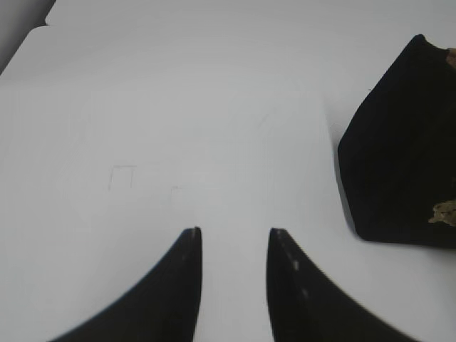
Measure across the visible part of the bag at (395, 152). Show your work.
Physical size: about 18.1 cm
Edge pixels: (395, 59), (395, 244)
Size in the image = 244 - 59 = 185 px
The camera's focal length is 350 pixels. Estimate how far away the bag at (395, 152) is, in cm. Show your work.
Depth = focal length * physical size / size in the image = 350 * 18.1 / 185 = 34.2 cm
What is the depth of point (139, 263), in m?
0.32
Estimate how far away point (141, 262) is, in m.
0.32
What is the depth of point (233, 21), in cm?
61.1
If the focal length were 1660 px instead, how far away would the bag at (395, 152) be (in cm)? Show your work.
Depth = focal length * physical size / size in the image = 1660 * 18.1 / 185 = 162.4 cm
